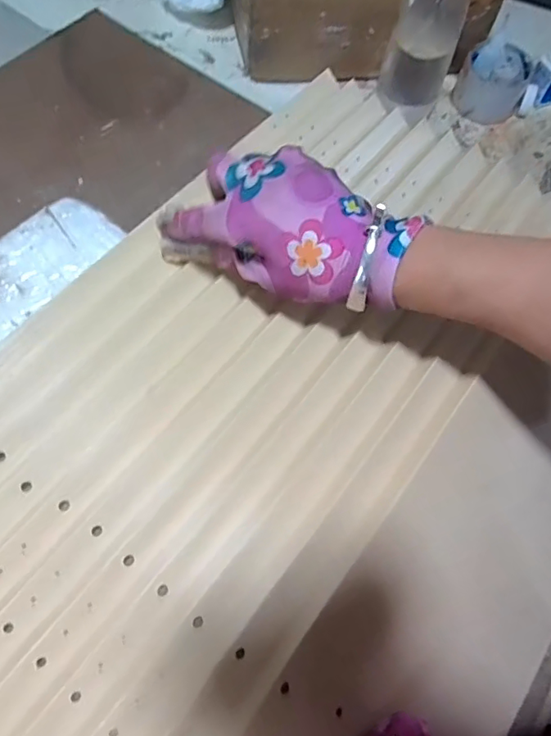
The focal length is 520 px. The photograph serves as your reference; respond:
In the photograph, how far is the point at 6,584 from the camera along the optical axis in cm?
28.6

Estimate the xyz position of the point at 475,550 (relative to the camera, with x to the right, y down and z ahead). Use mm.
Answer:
(138, 126, 361)

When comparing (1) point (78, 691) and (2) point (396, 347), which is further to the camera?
(2) point (396, 347)

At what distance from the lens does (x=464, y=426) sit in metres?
0.353

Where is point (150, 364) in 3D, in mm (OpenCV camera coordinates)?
(-84, -2, 351)

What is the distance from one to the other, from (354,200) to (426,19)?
0.377 m

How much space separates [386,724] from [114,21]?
82.5cm

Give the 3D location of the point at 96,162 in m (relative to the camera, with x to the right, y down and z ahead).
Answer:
(-0.201, -0.230, 0.587)

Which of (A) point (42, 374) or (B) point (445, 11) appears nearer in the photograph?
(A) point (42, 374)

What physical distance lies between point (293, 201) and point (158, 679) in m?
0.274

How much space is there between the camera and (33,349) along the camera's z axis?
0.346 meters

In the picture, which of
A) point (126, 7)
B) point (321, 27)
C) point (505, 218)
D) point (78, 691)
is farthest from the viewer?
point (126, 7)

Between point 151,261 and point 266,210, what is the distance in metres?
0.119

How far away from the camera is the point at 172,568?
29.5cm

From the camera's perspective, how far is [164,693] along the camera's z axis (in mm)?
269

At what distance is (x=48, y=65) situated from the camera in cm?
65.0

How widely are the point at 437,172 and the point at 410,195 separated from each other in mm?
35

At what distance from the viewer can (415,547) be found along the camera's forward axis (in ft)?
1.075

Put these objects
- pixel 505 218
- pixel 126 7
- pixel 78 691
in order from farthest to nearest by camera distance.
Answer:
pixel 126 7 > pixel 505 218 > pixel 78 691

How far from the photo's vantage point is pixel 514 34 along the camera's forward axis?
709mm

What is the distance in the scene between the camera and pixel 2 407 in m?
0.330

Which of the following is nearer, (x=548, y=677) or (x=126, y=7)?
(x=548, y=677)

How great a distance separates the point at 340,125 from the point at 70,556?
396 mm
